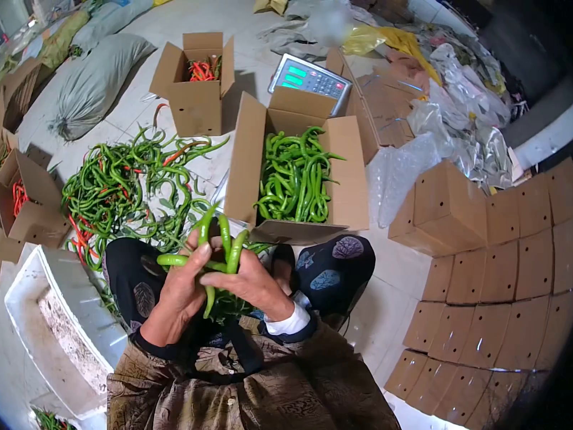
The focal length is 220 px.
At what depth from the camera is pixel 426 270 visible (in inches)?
39.71

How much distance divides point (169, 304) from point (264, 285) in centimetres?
13.7

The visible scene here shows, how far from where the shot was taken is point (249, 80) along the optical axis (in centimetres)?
101.2

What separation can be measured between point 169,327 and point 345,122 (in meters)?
0.640

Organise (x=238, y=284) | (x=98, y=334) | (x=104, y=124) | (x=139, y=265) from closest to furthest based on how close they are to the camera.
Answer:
(x=238, y=284) → (x=139, y=265) → (x=98, y=334) → (x=104, y=124)

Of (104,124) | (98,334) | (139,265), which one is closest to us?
(139,265)

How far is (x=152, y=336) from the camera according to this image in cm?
25.0

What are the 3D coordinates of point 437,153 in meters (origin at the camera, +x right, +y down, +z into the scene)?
(0.764, -0.285, 0.882)

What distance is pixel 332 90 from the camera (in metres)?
0.606

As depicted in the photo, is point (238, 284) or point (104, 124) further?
point (104, 124)

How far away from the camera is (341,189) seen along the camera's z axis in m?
0.547

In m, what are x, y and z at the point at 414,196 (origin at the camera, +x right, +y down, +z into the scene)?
(0.554, -0.070, 0.830)

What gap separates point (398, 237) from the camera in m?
0.901

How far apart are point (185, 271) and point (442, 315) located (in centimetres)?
106.5

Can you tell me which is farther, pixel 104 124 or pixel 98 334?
pixel 104 124

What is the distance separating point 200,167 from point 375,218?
2.672 ft

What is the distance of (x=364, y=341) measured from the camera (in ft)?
2.823

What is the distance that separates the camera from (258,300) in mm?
292

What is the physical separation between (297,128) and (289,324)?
575 mm

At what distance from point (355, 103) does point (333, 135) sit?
145 millimetres

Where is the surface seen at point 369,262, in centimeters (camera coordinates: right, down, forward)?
(16.9, 9.7, 41.8)

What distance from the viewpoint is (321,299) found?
0.426 metres
